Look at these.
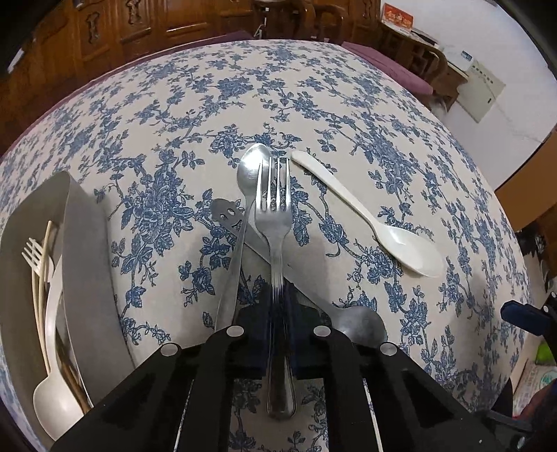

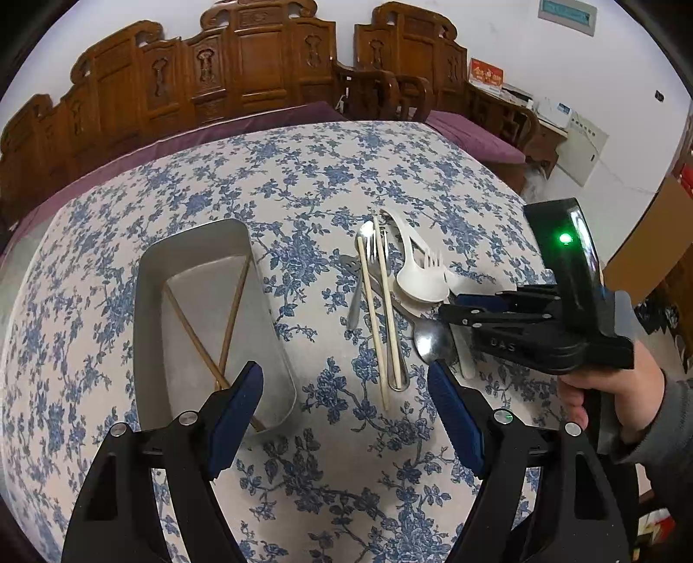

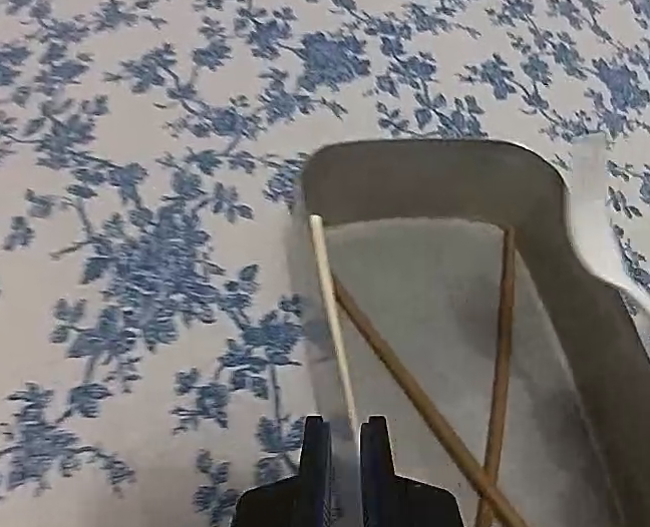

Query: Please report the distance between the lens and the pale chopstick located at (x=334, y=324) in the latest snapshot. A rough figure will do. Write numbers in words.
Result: two hundred fifty millimetres
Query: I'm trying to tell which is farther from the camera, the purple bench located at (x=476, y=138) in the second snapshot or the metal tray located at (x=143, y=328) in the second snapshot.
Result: the purple bench
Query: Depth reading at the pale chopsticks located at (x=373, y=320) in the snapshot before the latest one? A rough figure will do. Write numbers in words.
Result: two hundred forty-seven millimetres
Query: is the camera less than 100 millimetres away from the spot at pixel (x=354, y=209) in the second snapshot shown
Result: no
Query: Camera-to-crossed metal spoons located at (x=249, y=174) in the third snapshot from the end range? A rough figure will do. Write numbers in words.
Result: one hundred fifty-two millimetres
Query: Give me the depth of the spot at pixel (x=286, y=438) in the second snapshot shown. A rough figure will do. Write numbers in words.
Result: one hundred eighty-five millimetres
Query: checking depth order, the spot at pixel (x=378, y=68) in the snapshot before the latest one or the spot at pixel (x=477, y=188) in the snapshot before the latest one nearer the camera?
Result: the spot at pixel (x=477, y=188) in the snapshot before the latest one
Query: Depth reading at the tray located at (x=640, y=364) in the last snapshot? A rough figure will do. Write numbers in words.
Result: two hundred twenty-one millimetres
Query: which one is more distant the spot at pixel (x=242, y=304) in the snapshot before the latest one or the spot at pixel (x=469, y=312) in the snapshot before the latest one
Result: the spot at pixel (x=242, y=304) in the snapshot before the latest one
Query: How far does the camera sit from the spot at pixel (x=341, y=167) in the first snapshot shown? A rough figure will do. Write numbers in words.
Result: one hundred eighty-one millimetres
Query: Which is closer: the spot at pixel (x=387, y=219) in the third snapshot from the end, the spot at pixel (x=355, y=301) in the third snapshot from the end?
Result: the spot at pixel (x=355, y=301) in the third snapshot from the end
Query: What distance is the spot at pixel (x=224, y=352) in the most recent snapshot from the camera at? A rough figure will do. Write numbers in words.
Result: two hundred fifty-four millimetres
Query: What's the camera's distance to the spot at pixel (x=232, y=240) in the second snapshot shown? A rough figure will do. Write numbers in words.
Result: two hundred sixty-seven millimetres
